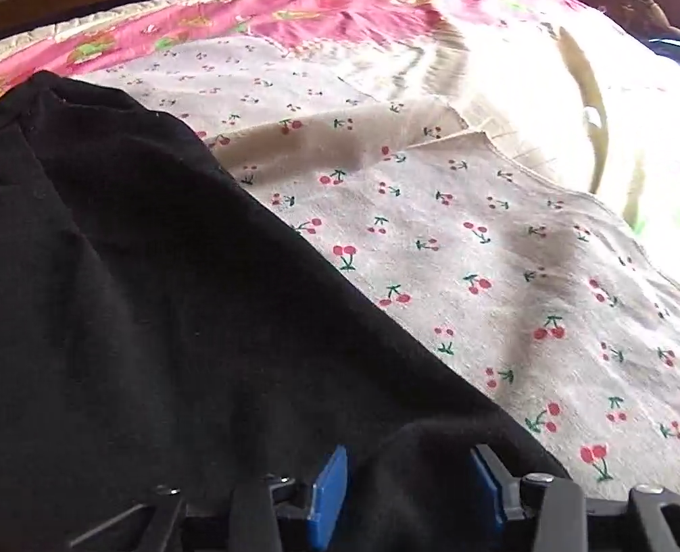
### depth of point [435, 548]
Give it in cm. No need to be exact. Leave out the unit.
13

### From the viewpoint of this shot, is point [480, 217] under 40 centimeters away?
yep

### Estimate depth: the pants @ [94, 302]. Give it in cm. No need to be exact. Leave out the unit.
20

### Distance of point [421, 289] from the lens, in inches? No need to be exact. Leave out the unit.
9

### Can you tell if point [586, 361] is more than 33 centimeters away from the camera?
nope

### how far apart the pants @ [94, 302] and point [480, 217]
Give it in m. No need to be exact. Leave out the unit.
0.21

